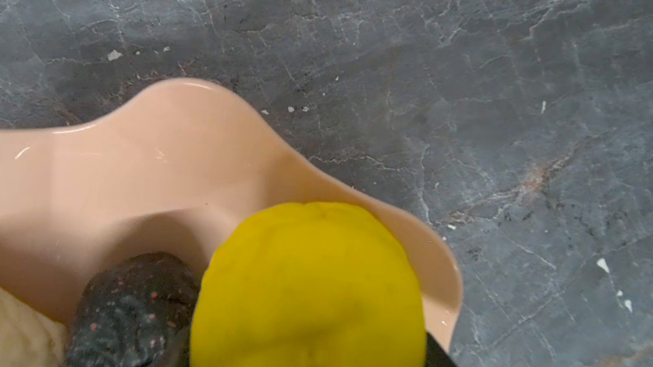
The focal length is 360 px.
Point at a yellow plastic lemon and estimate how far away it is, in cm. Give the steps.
Pixel: (309, 333)
Edge pixels: (192, 332), (425, 332)
Size in the image = 425 − 192 = 233 px
True size ≈ 5.2 cm
Depth = focal length × true size ÷ size in the image = 360 × 5.2 ÷ 233 = 8.0 cm
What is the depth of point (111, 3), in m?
0.185
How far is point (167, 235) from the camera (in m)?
0.168
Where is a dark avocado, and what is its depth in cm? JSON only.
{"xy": [137, 304], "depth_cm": 13.1}
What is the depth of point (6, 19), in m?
0.182
